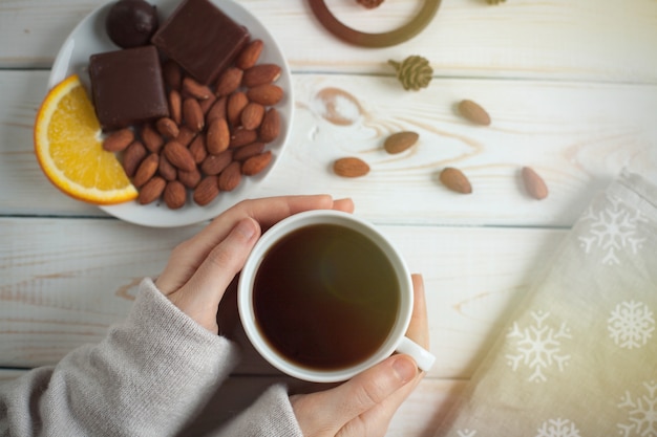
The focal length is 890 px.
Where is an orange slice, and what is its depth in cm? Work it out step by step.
Pixel: (78, 148)
Edge pixels: (49, 91), (106, 203)
Size in pixels = sqrt((106 - 49)**2 + (203 - 91)**2) = 126 px
True size ~ 6.7 cm
Depth = focal length * true size / size in pixels = 890 * 6.7 / 126 = 47.3 cm
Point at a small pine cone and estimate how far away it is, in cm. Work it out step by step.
Pixel: (414, 72)
Edge pixels: (388, 63), (430, 78)
Size in pixels = sqrt((430 - 388)**2 + (78 - 63)**2) = 45 px
True size ~ 2.5 cm
Depth = focal length * true size / size in pixels = 890 * 2.5 / 45 = 49.4 cm
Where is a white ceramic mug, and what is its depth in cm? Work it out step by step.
Pixel: (395, 331)
Edge pixels: (250, 256), (435, 358)
Size in pixels = sqrt((435 - 250)**2 + (358 - 256)**2) = 211 px
True size ~ 9.8 cm
Depth = focal length * true size / size in pixels = 890 * 9.8 / 211 = 41.3 cm
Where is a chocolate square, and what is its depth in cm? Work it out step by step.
Pixel: (127, 87)
Edge pixels: (125, 49), (129, 125)
Size in pixels = sqrt((129 - 125)**2 + (125 - 49)**2) = 76 px
True size ~ 4.0 cm
Depth = focal length * true size / size in pixels = 890 * 4.0 / 76 = 46.8 cm
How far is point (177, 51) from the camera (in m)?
0.478
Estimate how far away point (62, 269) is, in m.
0.499
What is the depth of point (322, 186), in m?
0.499
